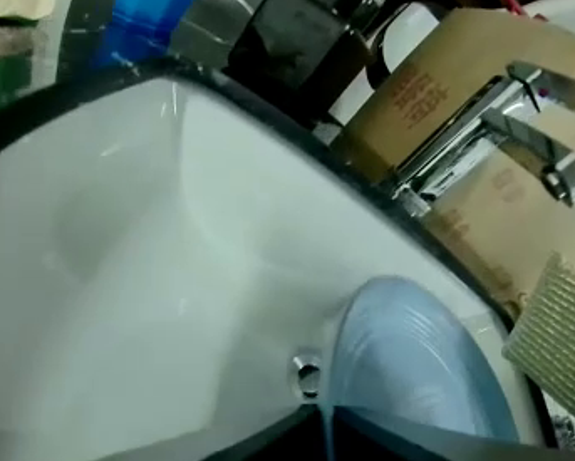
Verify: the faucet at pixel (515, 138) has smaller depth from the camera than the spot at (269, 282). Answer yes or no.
yes

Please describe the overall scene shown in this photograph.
The photograph shows a white sink basin with a dark rim, viewed from above at a tilt. A light blue, dish-like object rests in the basin near a round drain. Beyond the rim are cardboard boxes, a metal faucet and several dark items.

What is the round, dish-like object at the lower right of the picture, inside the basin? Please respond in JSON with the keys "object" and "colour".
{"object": "plate", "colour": "light blue"}

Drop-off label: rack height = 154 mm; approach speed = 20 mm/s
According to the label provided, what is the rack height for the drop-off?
154 mm

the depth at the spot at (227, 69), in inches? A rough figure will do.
About 7 in from the camera.

